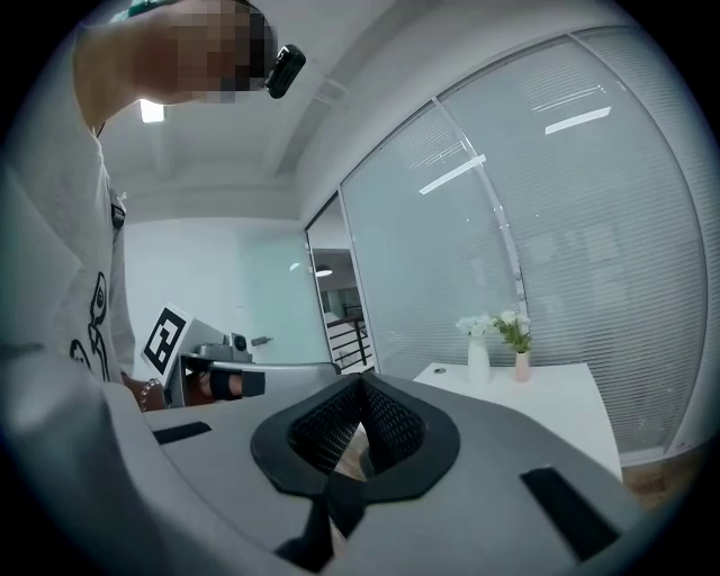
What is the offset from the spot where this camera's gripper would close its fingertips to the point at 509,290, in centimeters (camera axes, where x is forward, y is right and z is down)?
(55.8, 71.6, -3.4)

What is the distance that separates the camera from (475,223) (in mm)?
743

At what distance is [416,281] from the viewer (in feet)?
3.417

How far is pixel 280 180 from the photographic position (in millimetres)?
2068

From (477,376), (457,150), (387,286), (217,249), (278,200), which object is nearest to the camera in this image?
(477,376)

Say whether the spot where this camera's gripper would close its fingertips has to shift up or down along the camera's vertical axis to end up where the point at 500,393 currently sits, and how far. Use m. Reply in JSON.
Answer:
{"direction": "down", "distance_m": 0.360}

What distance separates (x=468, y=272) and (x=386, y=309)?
0.624m

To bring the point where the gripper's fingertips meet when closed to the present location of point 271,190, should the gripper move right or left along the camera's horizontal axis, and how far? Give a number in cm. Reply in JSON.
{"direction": "left", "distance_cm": 120.6}

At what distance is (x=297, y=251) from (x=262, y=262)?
0.449 meters

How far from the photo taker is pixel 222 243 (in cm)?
153.0

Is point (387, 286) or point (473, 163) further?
point (387, 286)

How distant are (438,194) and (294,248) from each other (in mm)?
1721

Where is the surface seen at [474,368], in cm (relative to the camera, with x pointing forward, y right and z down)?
(58.7, 46.7, 33.8)

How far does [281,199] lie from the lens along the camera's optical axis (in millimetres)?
2030

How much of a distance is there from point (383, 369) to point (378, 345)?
208mm

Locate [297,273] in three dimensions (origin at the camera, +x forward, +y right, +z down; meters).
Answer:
(1.976, -0.769, -0.156)

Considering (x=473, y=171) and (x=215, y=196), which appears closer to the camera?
(x=473, y=171)

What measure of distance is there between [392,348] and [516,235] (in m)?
1.059

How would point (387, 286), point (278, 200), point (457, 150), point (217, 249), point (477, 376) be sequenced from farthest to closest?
1. point (278, 200)
2. point (217, 249)
3. point (387, 286)
4. point (457, 150)
5. point (477, 376)

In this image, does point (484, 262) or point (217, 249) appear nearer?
point (484, 262)

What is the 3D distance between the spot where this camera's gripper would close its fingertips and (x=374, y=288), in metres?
1.208

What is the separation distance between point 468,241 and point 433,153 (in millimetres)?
574

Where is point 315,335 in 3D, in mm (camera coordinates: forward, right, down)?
(1960, -548, 589)

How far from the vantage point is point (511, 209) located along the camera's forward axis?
599 millimetres

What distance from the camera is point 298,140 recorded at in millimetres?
1712

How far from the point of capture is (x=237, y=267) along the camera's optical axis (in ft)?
5.253

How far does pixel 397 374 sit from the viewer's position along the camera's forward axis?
3.971 ft
